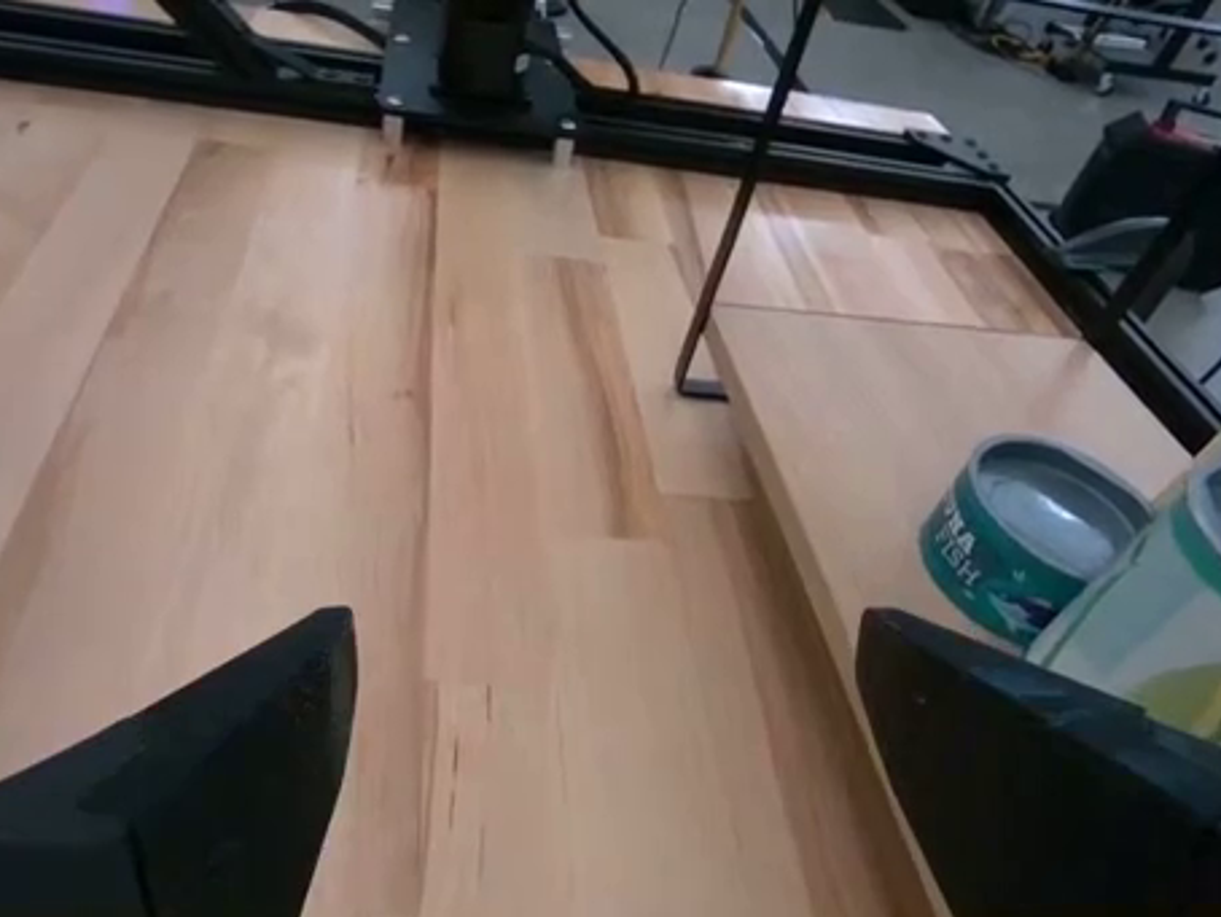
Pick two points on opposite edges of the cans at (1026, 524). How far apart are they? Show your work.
Real size ≈ 6.5 cm
Endpoints: (955, 603), (1087, 458)
Size in the image = √((1087 − 955)² + (603 − 458)²) = 196 px
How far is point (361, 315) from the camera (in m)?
0.406
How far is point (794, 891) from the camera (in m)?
0.249
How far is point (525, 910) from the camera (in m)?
0.232
